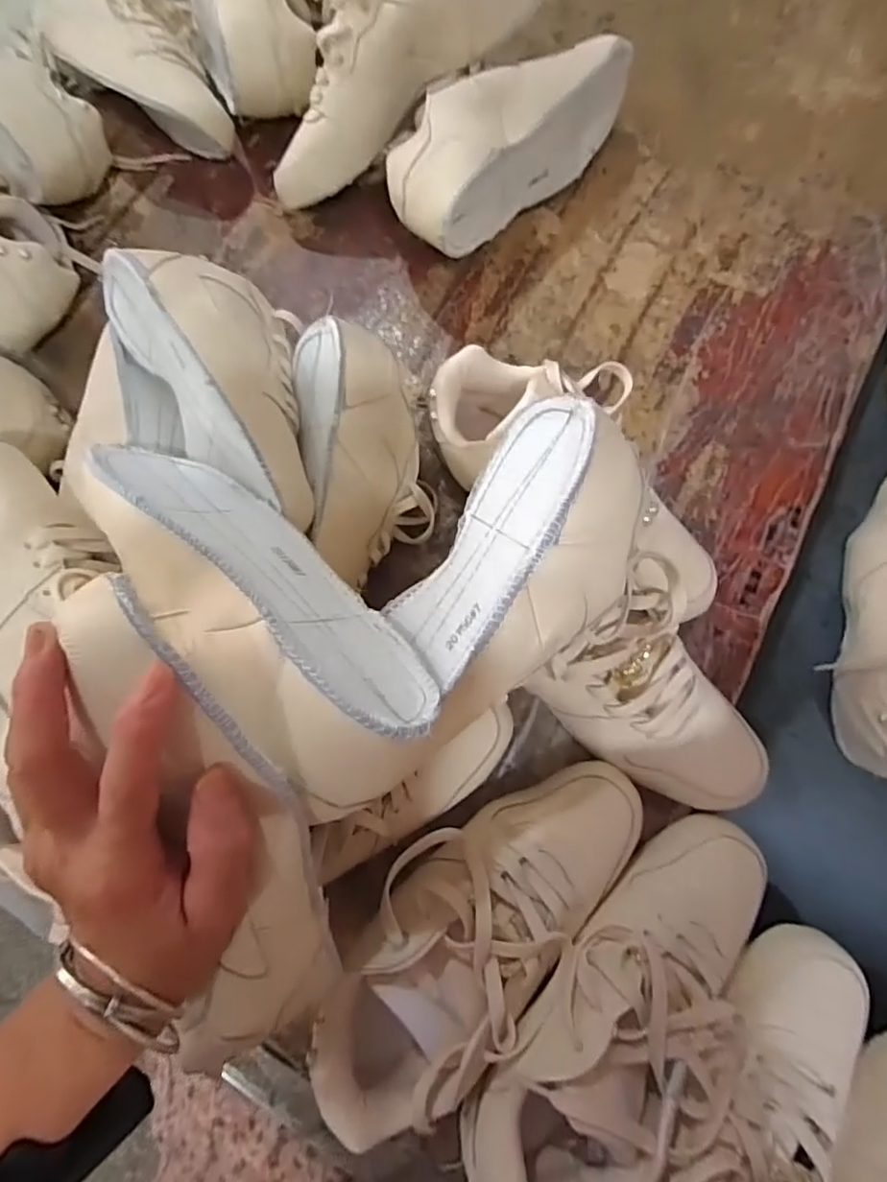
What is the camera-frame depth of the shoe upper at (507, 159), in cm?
49.5
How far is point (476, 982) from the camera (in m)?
0.319
